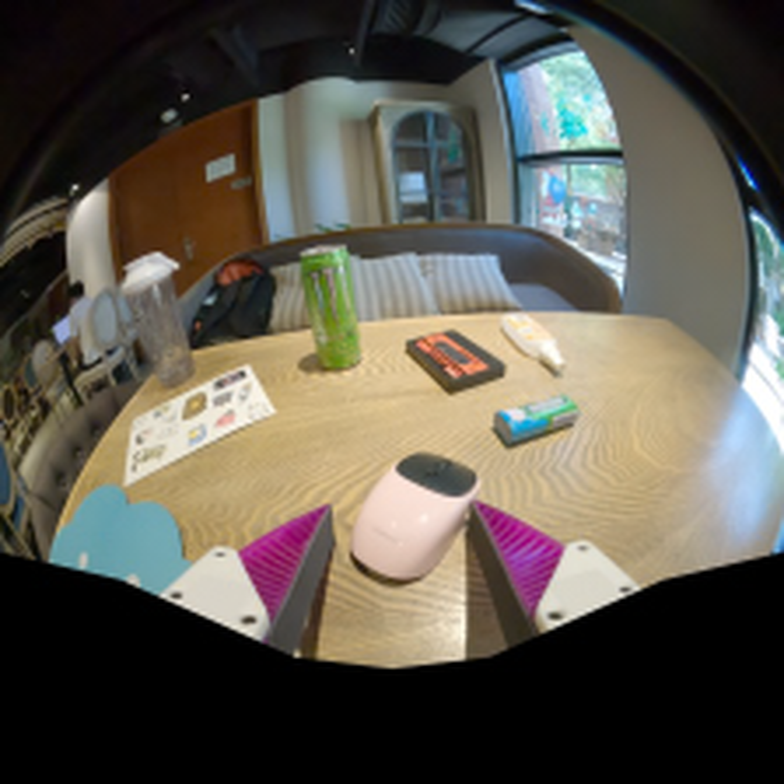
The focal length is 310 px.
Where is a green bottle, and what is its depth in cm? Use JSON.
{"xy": [327, 285], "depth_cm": 32.9}
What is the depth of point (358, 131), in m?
1.982
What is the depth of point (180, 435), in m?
0.301
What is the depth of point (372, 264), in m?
1.210
